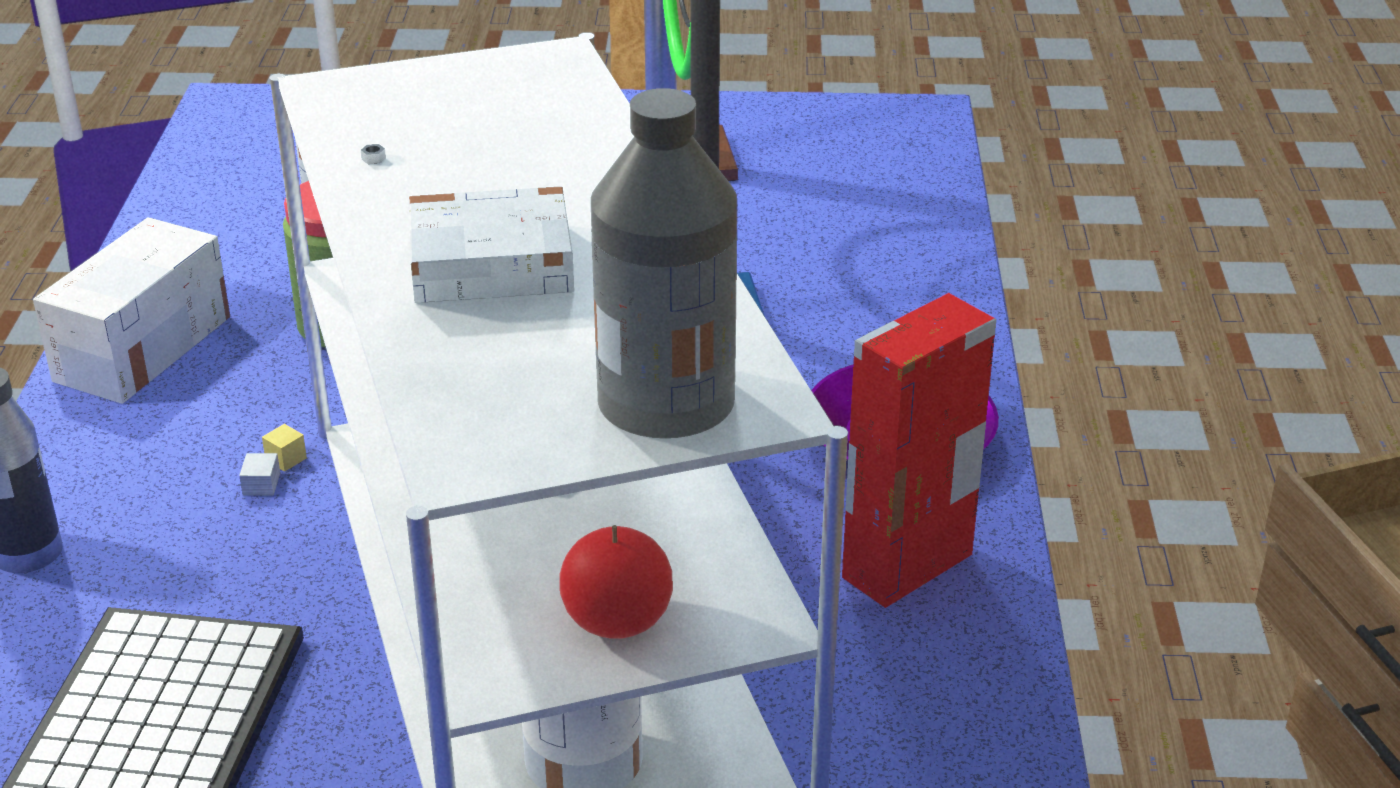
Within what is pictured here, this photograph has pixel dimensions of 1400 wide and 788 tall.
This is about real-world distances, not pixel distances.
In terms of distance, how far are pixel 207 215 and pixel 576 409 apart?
2.738ft

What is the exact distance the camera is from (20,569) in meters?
1.32

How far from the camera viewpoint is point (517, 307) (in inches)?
41.60

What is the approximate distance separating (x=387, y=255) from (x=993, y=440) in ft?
1.74

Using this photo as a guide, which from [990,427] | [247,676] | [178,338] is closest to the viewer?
[247,676]

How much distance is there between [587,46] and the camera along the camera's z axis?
4.337 feet

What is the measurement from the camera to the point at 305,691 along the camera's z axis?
1228 mm

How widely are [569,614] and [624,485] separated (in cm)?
13.7

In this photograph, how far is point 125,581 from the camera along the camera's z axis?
1.31m

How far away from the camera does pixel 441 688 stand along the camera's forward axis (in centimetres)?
97.2

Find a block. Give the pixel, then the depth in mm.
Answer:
(259, 474), 1380 mm

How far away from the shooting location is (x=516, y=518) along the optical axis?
1.13 m

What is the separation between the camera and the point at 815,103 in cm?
188.7

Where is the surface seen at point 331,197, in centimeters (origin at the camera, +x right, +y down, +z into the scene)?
(-21.6, -11.5, 115.4)

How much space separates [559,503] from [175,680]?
0.27m

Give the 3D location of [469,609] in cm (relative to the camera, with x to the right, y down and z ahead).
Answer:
(-12.5, 11.7, 107.0)

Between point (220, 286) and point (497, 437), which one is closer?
point (497, 437)

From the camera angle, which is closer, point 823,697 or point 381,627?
point 823,697
